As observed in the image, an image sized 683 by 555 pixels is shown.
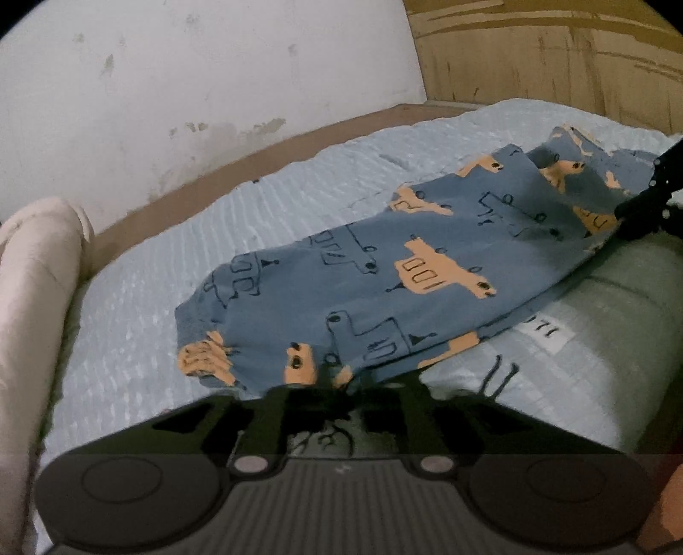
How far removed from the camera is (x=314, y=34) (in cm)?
105.2

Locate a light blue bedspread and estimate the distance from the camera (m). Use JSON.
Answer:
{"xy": [170, 265], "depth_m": 0.411}

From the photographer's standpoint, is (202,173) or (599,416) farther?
(202,173)

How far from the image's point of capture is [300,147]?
1043mm

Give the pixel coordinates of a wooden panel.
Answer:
[555,56]

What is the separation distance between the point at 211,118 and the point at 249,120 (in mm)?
168

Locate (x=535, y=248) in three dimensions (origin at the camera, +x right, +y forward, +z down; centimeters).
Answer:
(14.0, 20.1, -3.5)

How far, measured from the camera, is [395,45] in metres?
1.179

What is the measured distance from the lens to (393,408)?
9.7 centimetres

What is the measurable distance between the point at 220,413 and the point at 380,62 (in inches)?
64.35

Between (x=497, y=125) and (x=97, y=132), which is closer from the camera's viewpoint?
(x=497, y=125)

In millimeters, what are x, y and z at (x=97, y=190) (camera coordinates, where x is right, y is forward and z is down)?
(-1123, 1052, -480)

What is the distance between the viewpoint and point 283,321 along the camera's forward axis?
0.658ft

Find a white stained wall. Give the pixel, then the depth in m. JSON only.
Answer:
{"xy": [192, 86], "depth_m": 1.005}

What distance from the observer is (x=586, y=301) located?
15.6 cm

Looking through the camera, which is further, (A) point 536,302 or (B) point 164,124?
(B) point 164,124

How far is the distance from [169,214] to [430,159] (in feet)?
2.653

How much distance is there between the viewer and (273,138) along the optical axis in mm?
1271

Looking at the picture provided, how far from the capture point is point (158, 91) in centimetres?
95.2

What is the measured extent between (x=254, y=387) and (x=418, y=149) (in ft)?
1.513
